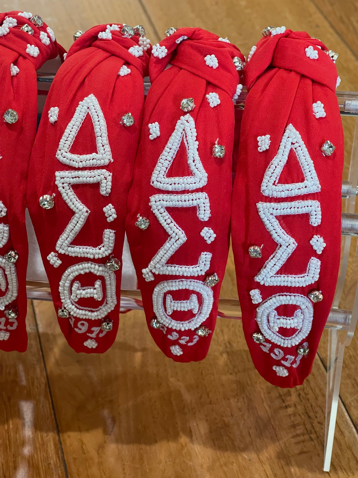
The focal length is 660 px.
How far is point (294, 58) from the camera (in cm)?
29.4
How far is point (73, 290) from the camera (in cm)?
31.3
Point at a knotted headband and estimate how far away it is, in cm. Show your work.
Pixel: (289, 202)
Endpoints: (283, 386), (291, 33)
Size in pixels = √((291 − 283)² + (386 − 33)²) = 353 px
Actual size ≈ 15.5 cm
Distance = focal length × actual size / size in pixels = 660 × 15.5 / 353 = 29.0 cm
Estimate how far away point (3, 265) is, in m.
0.310
